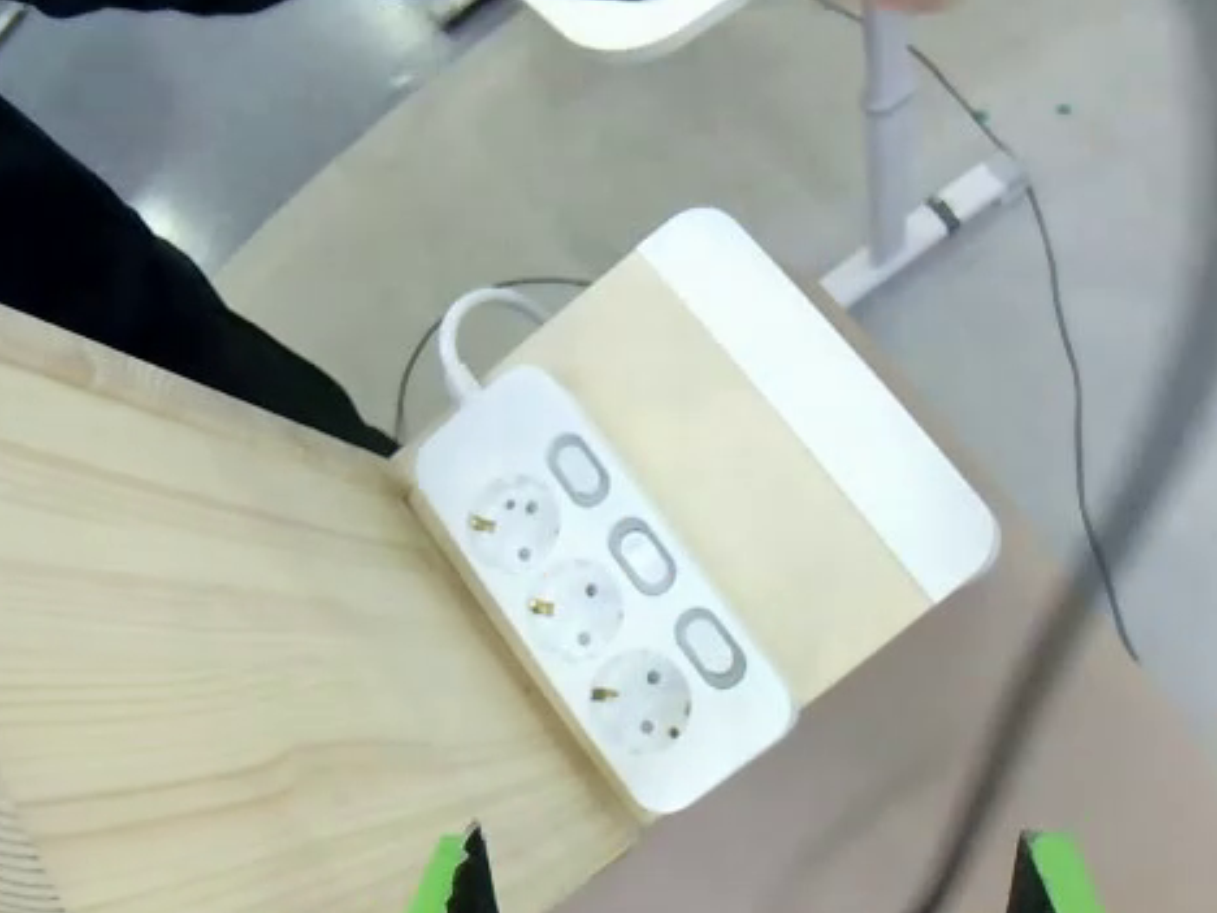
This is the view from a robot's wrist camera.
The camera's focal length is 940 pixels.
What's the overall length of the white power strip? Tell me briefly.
In real life, the white power strip is about 17.7 centimetres long.
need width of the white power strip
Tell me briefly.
For the white power strip, the width is 7.3 centimetres.
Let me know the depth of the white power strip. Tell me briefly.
The white power strip sits 34.2 centimetres from the camera.
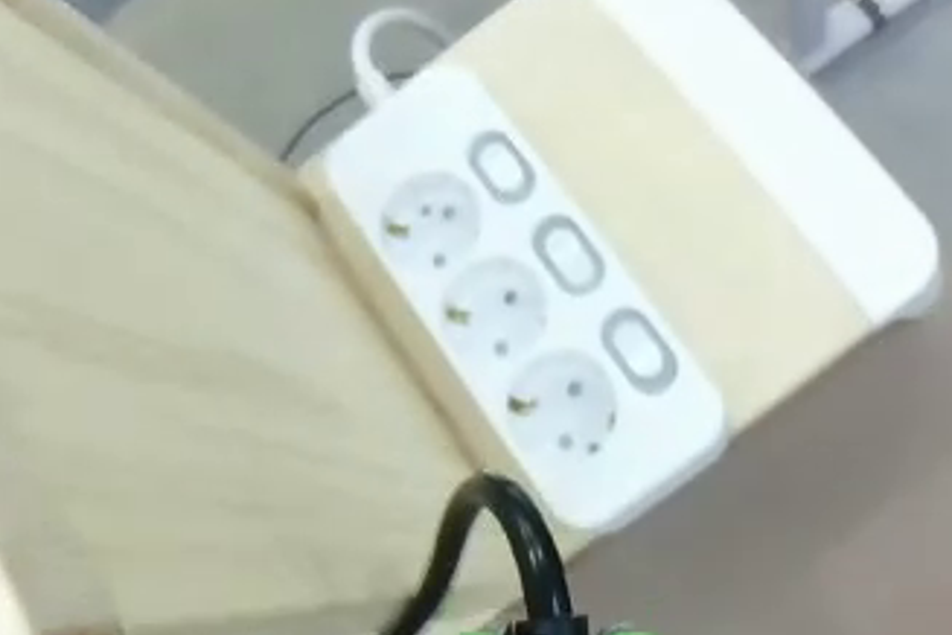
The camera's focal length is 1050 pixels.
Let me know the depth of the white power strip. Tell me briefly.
The white power strip sits 35.7 centimetres from the camera.
